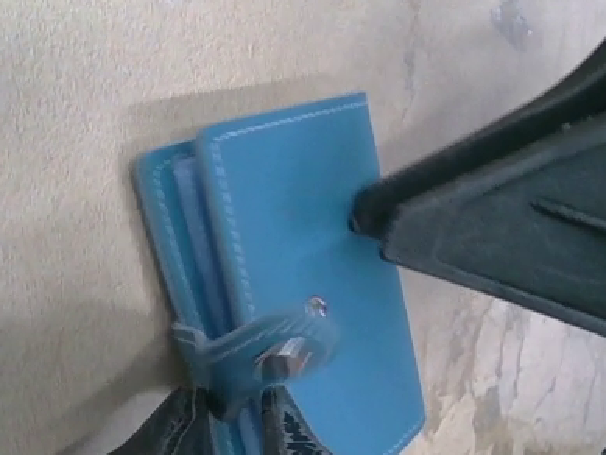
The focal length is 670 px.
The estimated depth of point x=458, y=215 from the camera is one hundred fifty-eight millimetres.
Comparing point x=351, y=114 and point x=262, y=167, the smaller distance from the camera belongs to point x=262, y=167.
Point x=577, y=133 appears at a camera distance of one hundred fifty-seven millimetres.
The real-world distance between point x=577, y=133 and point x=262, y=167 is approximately seventy-two millimetres.
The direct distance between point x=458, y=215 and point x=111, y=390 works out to ninety millimetres.
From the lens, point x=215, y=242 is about one hundred fifty-three millimetres away.
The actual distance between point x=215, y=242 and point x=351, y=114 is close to sixty-one millimetres.
